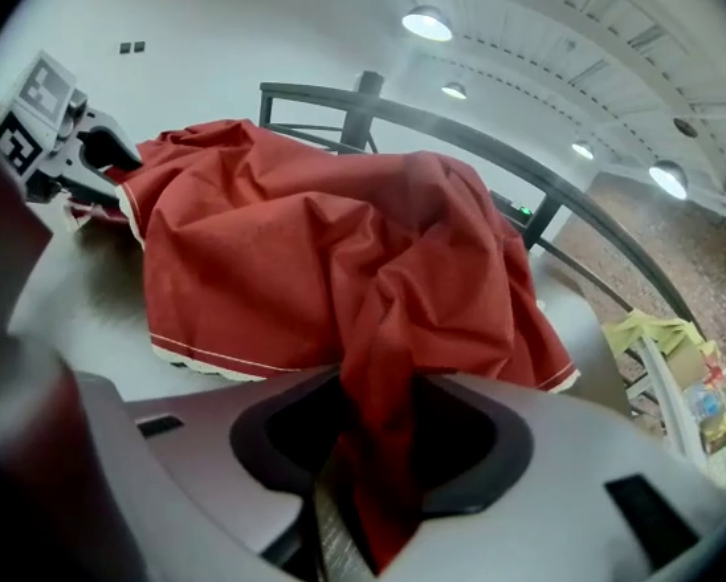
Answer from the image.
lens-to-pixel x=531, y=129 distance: 2.8 m
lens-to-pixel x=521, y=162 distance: 0.4 m
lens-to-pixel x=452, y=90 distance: 2.5 m
